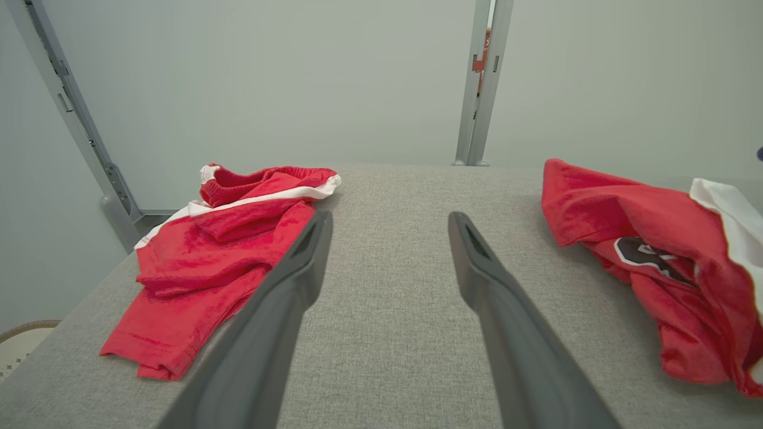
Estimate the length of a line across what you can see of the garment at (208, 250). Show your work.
Physical size ≈ 22.9 cm
Edge pixels: (123, 356), (275, 168)
Size in pixels = √((275 − 123)² + (356 − 168)²) = 242 px
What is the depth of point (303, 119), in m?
0.732
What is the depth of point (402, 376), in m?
0.186
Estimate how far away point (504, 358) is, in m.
0.063
